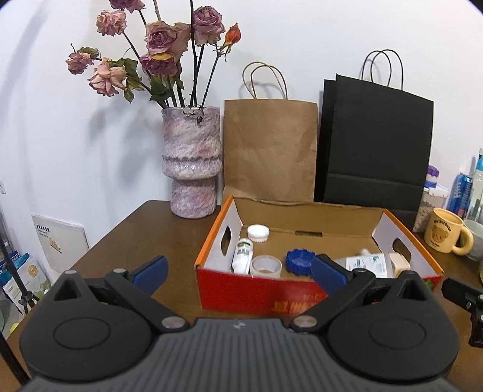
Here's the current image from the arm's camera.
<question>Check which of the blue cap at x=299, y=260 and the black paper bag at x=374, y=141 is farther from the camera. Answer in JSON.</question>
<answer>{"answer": "black paper bag"}</answer>
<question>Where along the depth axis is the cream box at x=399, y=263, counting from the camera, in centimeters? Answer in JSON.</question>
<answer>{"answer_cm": 27.9}</answer>
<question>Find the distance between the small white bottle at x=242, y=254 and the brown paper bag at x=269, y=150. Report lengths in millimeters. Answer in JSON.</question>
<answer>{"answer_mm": 240}</answer>
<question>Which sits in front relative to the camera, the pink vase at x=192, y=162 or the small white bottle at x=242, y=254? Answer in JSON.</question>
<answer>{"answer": "small white bottle"}</answer>
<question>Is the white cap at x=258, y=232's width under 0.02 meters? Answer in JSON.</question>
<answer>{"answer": false}</answer>
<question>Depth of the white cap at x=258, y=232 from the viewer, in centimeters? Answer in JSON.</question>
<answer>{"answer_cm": 41.9}</answer>
